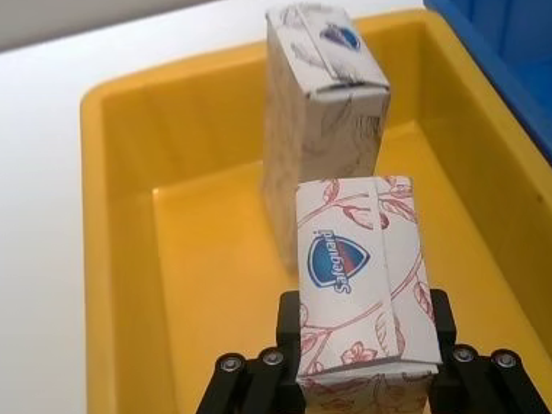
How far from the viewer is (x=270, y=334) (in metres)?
0.258

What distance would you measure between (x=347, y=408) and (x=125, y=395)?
0.253 ft

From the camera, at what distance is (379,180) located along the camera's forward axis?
0.165 m

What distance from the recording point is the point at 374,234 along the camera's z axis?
15.3 centimetres

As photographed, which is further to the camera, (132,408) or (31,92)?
(31,92)

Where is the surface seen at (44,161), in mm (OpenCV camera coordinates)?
(-133, -26, 350)

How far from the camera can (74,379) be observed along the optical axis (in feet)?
0.862

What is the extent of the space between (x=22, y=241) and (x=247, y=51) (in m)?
0.156

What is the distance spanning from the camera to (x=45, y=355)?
0.894 ft

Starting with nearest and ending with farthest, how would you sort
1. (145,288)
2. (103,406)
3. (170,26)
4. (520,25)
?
(103,406) < (145,288) < (520,25) < (170,26)

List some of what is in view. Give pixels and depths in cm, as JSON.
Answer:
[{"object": "carton", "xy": [326, 103], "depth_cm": 19.9}, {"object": "white box", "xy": [359, 266], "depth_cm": 14.8}]

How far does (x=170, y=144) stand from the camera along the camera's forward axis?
0.300m

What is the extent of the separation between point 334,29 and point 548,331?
15.0cm

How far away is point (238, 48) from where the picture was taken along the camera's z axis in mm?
276

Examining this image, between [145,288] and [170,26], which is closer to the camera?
[145,288]

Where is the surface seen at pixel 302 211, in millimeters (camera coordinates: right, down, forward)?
(8, 1, 162)

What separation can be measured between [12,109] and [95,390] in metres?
0.250

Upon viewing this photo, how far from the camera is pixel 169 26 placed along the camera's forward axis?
0.420 metres
